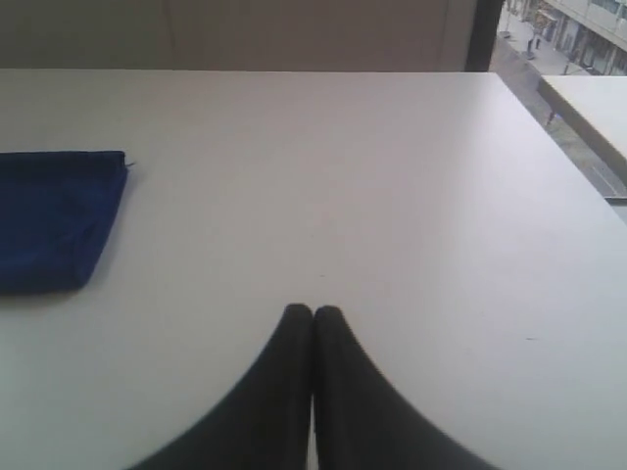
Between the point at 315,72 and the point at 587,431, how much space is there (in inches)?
22.10

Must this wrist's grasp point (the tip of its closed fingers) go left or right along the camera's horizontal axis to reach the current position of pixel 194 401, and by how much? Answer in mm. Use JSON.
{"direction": "left", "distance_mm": 66}

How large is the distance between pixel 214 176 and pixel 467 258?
24.5cm

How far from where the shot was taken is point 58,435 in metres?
0.257

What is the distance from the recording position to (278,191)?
0.447m

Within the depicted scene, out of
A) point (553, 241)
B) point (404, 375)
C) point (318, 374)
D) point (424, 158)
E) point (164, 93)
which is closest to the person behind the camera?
point (318, 374)

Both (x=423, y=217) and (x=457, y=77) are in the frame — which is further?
(x=457, y=77)

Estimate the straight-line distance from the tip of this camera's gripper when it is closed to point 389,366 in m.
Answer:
0.190

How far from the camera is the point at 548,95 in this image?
70.8cm

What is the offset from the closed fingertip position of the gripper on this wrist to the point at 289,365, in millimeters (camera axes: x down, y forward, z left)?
(-5, -33, 4)

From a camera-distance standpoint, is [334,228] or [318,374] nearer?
[318,374]

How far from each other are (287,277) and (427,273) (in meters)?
0.104

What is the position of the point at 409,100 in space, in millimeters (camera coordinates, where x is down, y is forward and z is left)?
(-149, 620, -124)

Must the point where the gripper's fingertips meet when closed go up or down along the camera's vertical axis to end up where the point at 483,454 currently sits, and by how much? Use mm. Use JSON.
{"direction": "down", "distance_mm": 91}

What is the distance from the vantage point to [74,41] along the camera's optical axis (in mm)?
727

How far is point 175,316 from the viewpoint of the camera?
1.064ft

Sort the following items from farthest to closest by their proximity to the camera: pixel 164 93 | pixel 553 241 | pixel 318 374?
pixel 164 93
pixel 553 241
pixel 318 374

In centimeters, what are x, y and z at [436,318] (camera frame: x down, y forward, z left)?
(6.9, 32.5, -8.3)

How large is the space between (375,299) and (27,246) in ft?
0.861

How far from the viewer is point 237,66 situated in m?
0.755

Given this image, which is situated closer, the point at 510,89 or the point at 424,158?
the point at 424,158

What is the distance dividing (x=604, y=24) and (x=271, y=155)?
2.123 metres

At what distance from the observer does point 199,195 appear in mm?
442

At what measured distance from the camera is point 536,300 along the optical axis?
1.115ft

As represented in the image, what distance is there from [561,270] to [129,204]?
0.358 m

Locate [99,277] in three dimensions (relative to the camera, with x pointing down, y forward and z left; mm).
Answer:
(44, 354, 155)

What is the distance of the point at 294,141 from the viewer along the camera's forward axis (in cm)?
52.8
